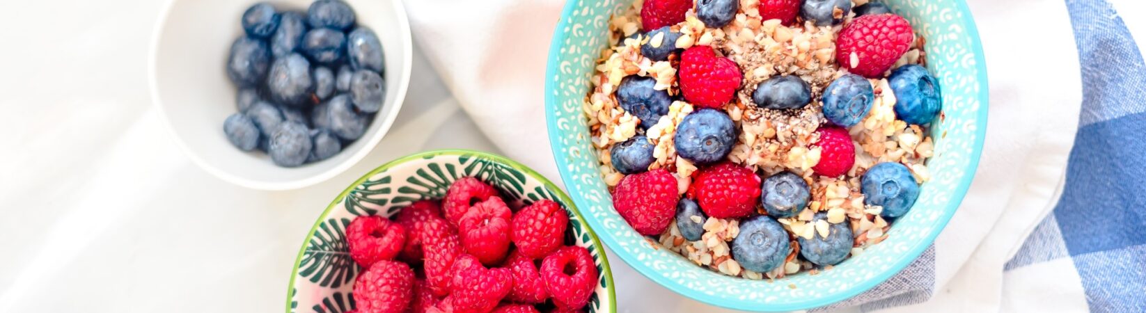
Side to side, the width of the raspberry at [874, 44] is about 17mm.
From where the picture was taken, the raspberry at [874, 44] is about 289mm away.
